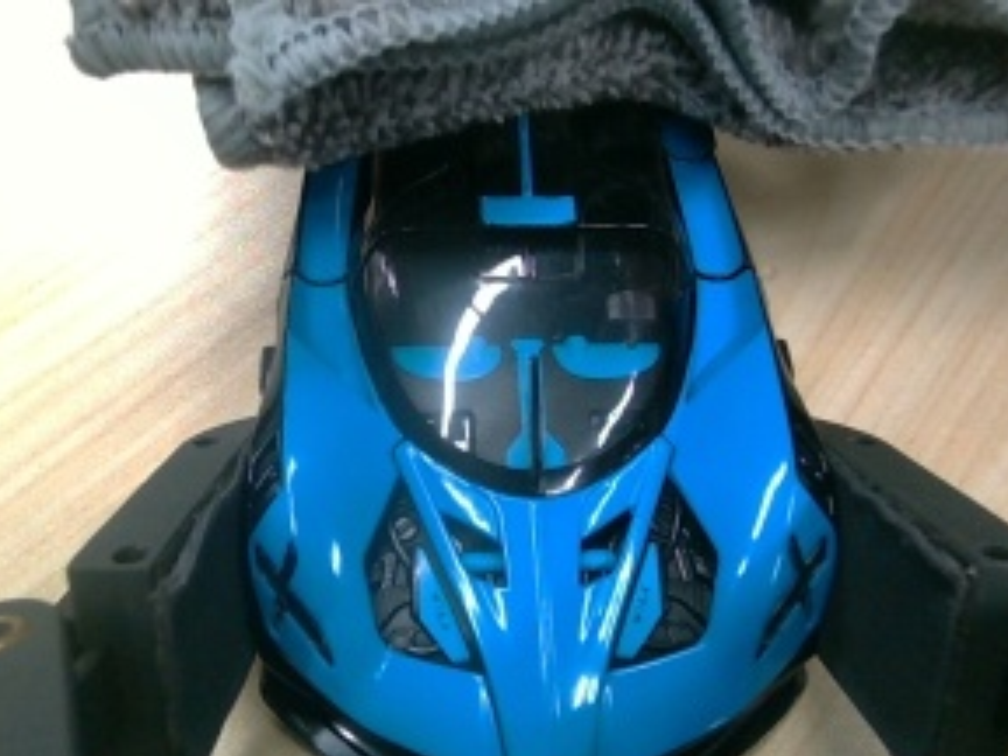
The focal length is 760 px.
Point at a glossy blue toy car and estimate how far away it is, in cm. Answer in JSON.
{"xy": [540, 540], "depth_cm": 7.7}
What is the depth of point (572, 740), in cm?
7.1
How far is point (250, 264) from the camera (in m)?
0.134
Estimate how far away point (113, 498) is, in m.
0.112
